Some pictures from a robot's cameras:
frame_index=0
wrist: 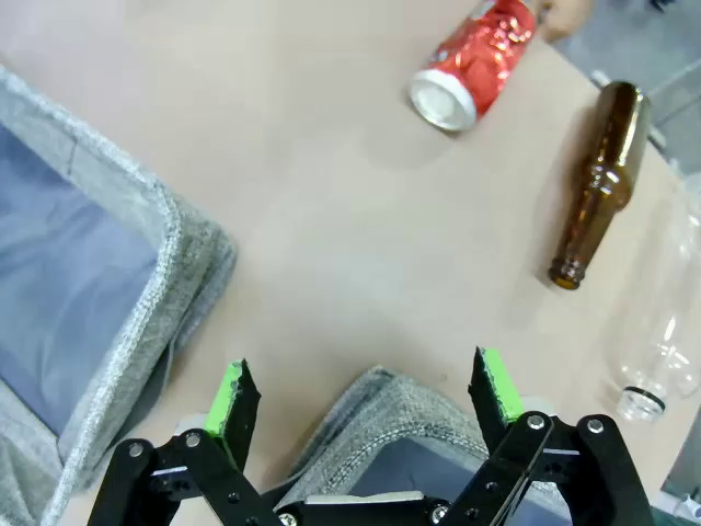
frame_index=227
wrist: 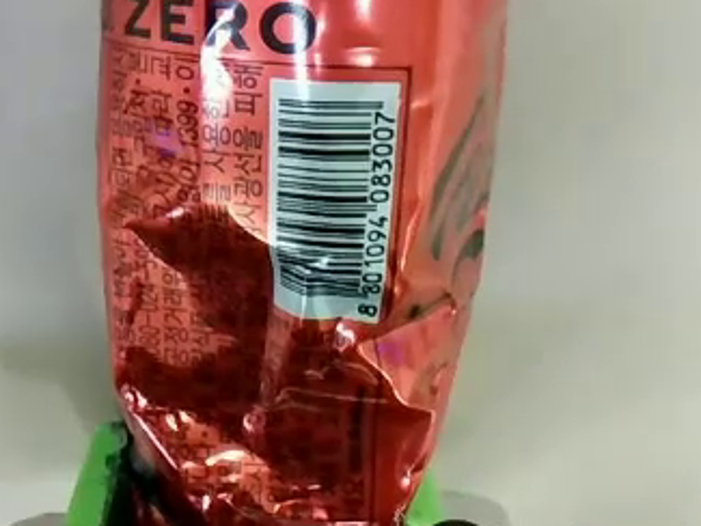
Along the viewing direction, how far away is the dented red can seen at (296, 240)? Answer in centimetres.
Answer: about 9.1 cm
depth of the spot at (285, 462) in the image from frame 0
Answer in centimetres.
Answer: about 23.6 cm
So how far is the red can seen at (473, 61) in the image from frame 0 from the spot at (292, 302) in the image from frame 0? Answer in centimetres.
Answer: about 19.8 cm
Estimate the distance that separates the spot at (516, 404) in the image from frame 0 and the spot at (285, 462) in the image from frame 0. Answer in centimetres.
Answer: about 18.1 cm
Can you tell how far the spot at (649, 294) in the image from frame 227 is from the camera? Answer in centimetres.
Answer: about 15.7 cm
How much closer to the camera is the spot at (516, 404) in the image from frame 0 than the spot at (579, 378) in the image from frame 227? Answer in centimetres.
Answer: 5.8 cm
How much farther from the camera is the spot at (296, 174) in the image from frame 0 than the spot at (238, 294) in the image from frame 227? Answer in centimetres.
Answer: 16.1 cm
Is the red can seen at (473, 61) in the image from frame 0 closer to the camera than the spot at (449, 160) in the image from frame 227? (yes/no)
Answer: no
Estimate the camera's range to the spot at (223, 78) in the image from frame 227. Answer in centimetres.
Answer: about 8.5 cm
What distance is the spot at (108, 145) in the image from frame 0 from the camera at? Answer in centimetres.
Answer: about 13.9 cm
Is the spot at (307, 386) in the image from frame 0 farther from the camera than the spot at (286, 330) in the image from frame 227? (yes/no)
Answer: yes
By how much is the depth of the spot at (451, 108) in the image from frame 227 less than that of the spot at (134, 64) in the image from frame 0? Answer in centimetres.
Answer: 15.7 cm
